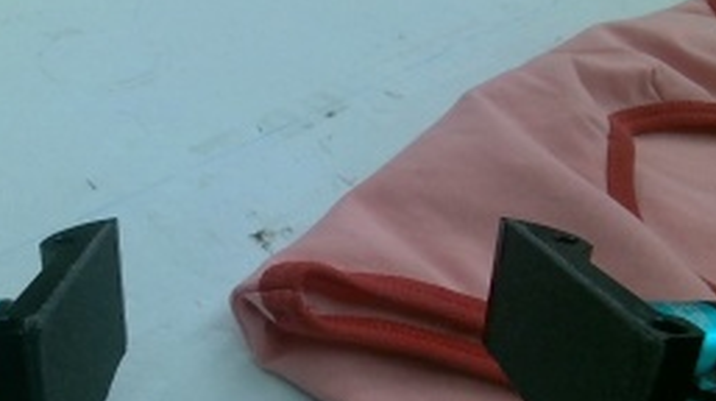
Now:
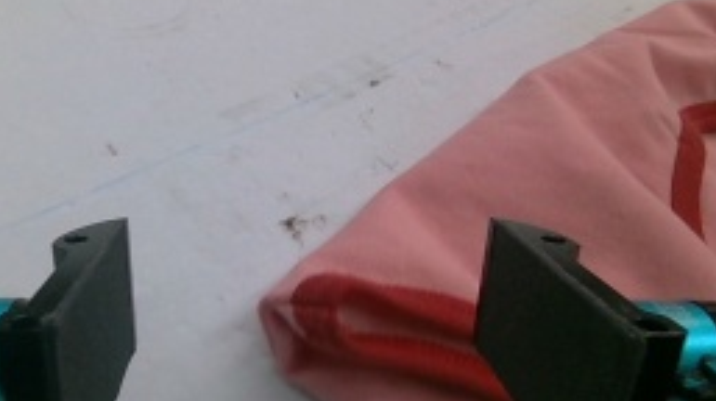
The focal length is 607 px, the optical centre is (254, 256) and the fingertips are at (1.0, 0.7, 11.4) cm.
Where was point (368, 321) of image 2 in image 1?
[333, 302]
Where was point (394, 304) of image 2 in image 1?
[356, 287]
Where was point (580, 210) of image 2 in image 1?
[522, 199]
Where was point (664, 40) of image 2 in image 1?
[587, 56]
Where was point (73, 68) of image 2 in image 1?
[54, 120]
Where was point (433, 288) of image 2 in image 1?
[391, 272]
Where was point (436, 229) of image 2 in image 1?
[391, 226]
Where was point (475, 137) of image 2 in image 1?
[423, 148]
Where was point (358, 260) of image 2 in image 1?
[320, 252]
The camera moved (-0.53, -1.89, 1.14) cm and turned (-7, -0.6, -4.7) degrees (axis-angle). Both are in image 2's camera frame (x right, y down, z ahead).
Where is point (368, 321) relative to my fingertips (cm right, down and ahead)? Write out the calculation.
Same point in image 1: (333, 302)
Lens distortion: small
Without the rotation = (333, 302) rotated by (7, 0.6, 4.7) degrees = (338, 234)
Parallax in y = 234 − 321 = -87 px
Pixels from centre = 234 − 256 = -22 px
Depth = (focal length × move down − pixels from centre × move ahead) ÷ parallax = (607 × (-1.89) − (-22) × 1.14) ÷ (-87) = (-1147.23 − (-25.08)) ÷ (-87) = -1122.15 ÷ (-87) = 12.9 cm
Right of the camera = (x − centre x) × depth ÷ focal length = (368 − 254) × 12.9 ÷ 607 = 2.4 cm
Down from the camera = (y − centre y) × depth ÷ focal length = (321 − 256) × 12.9 ÷ 607 = 1.4 cm
Offset = (right, down, depth) − fingertips = (2.4, 1.4, 12.9) − (1.0, 0.7, 11.4) = (1.4, 0.7, 1.5) cm
If I closed now, would that point be between the fingertips? maybe
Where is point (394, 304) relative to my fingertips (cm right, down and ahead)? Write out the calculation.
Same point in image 1: (356, 287)
Lens distortion: small
Without the rotation = (356, 287) rotated by (7, 0.6, 4.7) degrees = (363, 221)
Parallax in y = 221 − 304 = -83 px
Pixels from centre = 221 − 256 = -35 px
Depth = (focal length × move down − pixels from centre × move ahead) ÷ parallax = (607 × (-1.89) − (-35) × 1.14) ÷ (-83) = (-1147.23 − (-39.9)) ÷ (-83) = -1107.33 ÷ (-83) = 13.3 cm
Right of the camera = (x − centre x) × depth ÷ focal length = (394 − 254) × 13.3 ÷ 607 = 3.1 cm
Down from the camera = (y − centre y) × depth ÷ focal length = (304 − 256) × 13.3 ÷ 607 = 1.1 cm
Offset = (right, down, depth) − fingertips = (3.1, 1.1, 13.3) − (1.0, 0.7, 11.4) = (2.1, 0.4, 1.9) cm
If I closed now, would that point be between the fingertips? no
